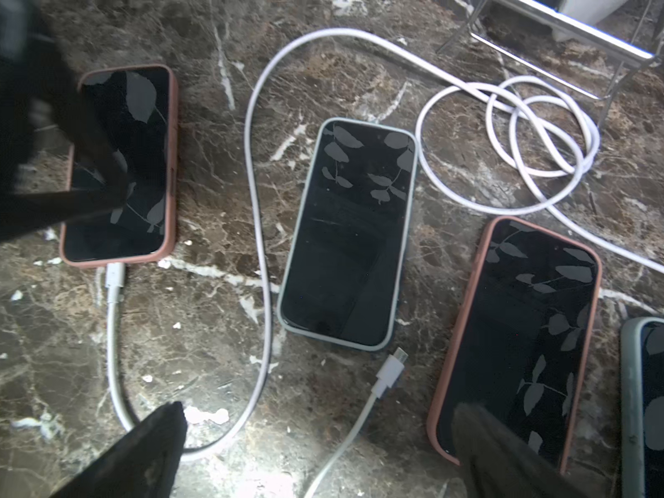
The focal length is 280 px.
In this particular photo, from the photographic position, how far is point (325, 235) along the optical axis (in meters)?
0.19

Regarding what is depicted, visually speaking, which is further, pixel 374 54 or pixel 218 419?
pixel 374 54

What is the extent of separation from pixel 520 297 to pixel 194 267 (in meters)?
0.21

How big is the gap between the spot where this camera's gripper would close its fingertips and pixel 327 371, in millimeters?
83

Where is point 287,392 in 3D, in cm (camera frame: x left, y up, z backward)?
(2.8, -8.3, -17.0)

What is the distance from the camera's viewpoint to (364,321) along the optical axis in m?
0.17

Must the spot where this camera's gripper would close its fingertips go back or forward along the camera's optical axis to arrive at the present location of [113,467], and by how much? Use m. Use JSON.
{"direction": "back", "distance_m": 0.033}

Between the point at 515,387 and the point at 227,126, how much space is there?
0.837ft

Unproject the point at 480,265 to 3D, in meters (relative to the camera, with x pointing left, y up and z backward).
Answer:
(-0.096, -0.010, -0.188)

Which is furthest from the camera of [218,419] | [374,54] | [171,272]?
[374,54]

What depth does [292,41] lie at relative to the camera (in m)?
0.24

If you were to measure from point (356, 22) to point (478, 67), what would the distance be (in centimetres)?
10.8

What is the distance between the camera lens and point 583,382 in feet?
0.59

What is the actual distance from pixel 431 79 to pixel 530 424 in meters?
0.23

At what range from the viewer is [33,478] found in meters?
0.15

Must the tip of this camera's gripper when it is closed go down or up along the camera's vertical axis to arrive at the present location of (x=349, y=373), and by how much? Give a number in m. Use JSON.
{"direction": "down", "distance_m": 0.020}

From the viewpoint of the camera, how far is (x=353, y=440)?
0.17 metres

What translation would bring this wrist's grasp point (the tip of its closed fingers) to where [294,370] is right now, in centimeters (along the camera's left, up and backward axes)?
(1.9, -1.9, -7.9)

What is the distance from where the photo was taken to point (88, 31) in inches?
9.27

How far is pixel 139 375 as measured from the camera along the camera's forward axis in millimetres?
169

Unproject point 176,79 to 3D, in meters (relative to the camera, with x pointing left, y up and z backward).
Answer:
(0.128, 0.129, -0.224)

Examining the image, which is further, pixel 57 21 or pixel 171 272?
pixel 57 21

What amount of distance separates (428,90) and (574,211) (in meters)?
0.13

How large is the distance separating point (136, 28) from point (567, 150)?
36.2 centimetres

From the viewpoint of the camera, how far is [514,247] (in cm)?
19.2

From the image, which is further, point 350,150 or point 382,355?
point 350,150

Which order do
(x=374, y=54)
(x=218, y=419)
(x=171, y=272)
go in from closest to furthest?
(x=218, y=419) < (x=171, y=272) < (x=374, y=54)
